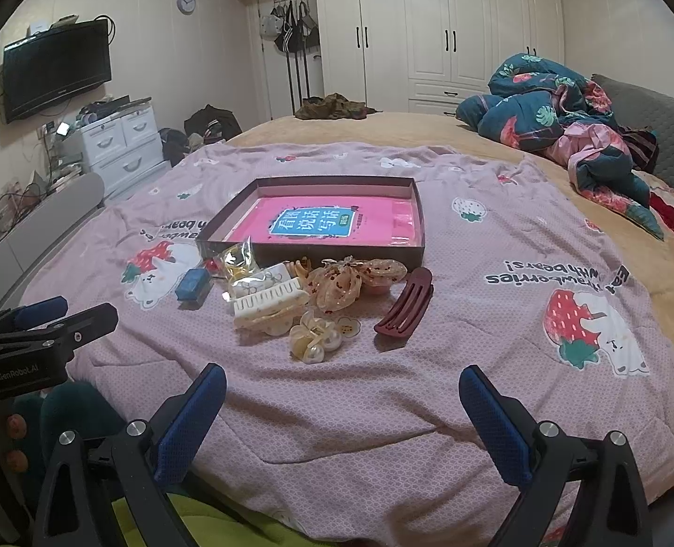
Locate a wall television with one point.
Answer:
(57, 69)

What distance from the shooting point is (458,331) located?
0.825ft

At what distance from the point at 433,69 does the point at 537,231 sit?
2498 mm

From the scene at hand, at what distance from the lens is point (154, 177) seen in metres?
1.398

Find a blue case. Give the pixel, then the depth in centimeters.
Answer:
(191, 282), 30.5 centimeters

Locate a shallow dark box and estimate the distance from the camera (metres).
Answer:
(419, 214), 0.383 metres

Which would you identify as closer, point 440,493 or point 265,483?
point 440,493

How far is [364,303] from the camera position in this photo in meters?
0.301

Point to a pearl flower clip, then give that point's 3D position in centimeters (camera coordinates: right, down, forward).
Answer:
(314, 339), at (-1.9, 5.6, 24.1)

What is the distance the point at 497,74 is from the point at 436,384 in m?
1.542

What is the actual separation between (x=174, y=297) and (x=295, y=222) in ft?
0.715

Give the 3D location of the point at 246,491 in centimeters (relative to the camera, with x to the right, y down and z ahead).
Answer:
(-7.0, 16.3, 16.3)

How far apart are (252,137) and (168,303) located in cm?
106.8

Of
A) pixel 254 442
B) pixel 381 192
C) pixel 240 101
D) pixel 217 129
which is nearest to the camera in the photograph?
pixel 254 442

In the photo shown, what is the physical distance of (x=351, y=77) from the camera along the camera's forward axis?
7.370 feet

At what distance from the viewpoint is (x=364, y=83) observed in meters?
2.264

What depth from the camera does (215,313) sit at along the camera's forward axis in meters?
0.294

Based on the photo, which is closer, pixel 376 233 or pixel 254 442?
pixel 254 442

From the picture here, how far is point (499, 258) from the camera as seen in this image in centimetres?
33.8

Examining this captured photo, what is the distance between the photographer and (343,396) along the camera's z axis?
209 mm

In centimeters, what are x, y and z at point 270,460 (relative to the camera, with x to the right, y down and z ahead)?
(-5.0, 13.8, 17.7)

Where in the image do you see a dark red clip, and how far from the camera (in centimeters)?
(403, 310), 27.7 centimeters
